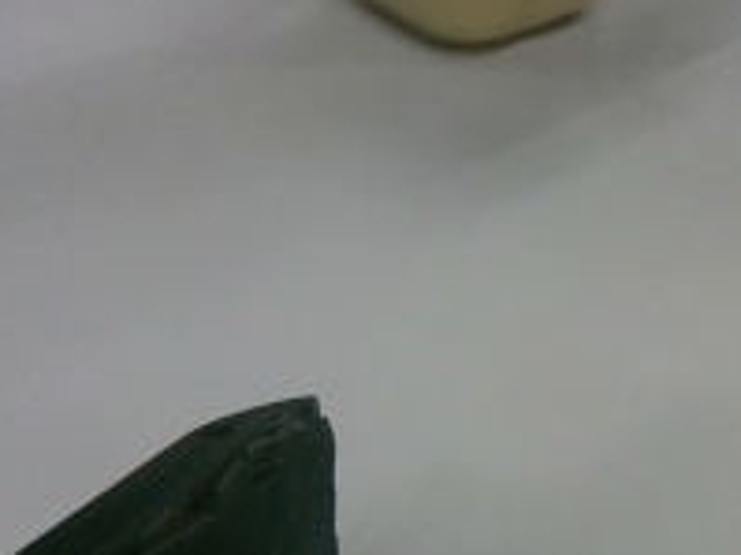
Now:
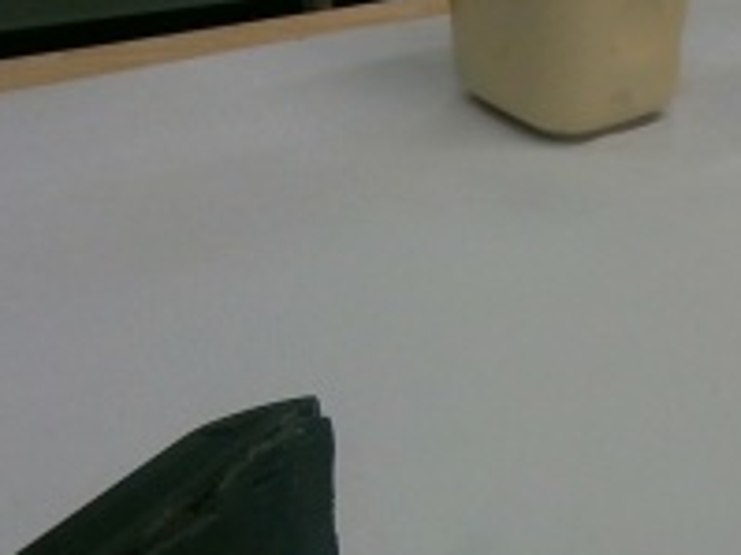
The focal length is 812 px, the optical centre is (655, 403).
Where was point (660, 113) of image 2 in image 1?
[581, 12]
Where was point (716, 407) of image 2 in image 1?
[643, 416]
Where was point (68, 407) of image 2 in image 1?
out of view
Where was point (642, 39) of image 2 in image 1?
out of view
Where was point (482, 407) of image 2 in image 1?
[355, 428]
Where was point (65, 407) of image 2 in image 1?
out of view
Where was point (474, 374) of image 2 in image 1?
[348, 381]
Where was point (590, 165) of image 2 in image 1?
[498, 83]
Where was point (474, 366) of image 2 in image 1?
[348, 370]
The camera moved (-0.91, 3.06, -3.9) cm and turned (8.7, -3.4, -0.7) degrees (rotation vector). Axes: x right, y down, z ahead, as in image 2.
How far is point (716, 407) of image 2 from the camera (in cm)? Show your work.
Match in image 1: (643, 416)
Lens distortion: small
Without the rotation = (643, 416) rotated by (-8.7, 3.4, 0.7) degrees = (691, 541)
Parallax in y = 541 - 407 = 134 px
Pixels from centre = 541 - 403 = 138 px
Depth = (focal length · move down - pixels from centre · move ahead) / parallax = (812 · 3.06 - 138 · (-3.9)) / 134 = (2484.72 - (-538.2)) / 134 = 3022.92 / 134 = 22.6 cm
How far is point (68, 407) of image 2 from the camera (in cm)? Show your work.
Match in image 1: out of view, so can't triangulate
Depth ≈ 20.1 cm
